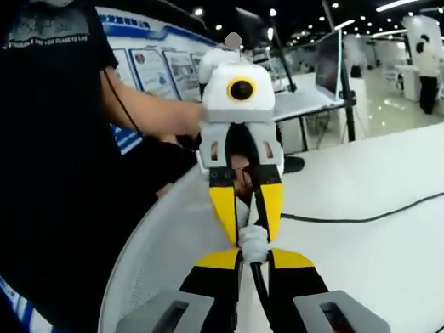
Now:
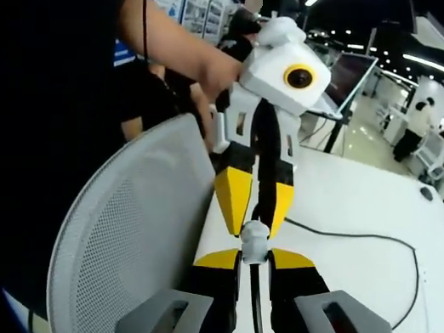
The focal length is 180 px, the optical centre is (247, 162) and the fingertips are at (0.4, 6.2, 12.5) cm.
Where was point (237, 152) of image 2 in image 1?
[215, 174]
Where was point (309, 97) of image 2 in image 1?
[262, 100]
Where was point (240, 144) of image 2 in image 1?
[217, 167]
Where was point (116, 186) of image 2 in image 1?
[150, 242]
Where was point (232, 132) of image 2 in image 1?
[208, 161]
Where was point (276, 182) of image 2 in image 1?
[260, 185]
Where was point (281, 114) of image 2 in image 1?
[252, 127]
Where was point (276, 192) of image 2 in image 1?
[263, 194]
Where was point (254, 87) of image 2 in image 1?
[215, 117]
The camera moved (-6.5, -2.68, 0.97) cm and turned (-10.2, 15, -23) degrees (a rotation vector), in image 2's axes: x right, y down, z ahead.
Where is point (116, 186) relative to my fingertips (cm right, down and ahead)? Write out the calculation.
Same point in image 1: (150, 242)
Lens distortion: significant, but it mostly cancels in the depth
Corrected for the turn = (150, 242) rotated by (10.2, -15, 23) degrees = (62, 159)
Shift in x = 62 − 116 = -54 px
Pixels from centre = 62 − 247 = -185 px
Depth = (focal length × move right − pixels from centre × move ahead) ÷ shift = (180 × (-6.5) − (-185) × 0.97) ÷ (-54) = (-1170 − (-179.45)) ÷ (-54) = -990.55 ÷ (-54) = 18.3 cm
Right of the camera ≈ -16.8 cm
Down from the camera ≈ 3.0 cm
Offset = (right, down, depth) − fingertips = (-16.8, 3.0, 18.3) − (0.4, 6.2, 12.5) = (-17.2, -3.2, 5.8) cm
Between the fingers? no
